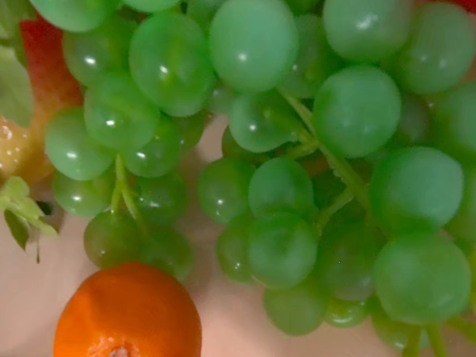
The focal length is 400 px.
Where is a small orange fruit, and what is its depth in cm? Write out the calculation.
Position in the image: (130, 327)
Endpoints: (55, 340), (200, 349)
Span in pixels = sqrt((200 - 55)^2 + (349 - 340)^2) = 145 px
Physical span ≈ 3.8 cm
Distance = focal length * physical span / span in pixels = 400 * 3.8 / 145 = 10.5 cm
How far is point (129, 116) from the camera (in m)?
0.095
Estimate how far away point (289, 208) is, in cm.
9.7
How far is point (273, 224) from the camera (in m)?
0.094
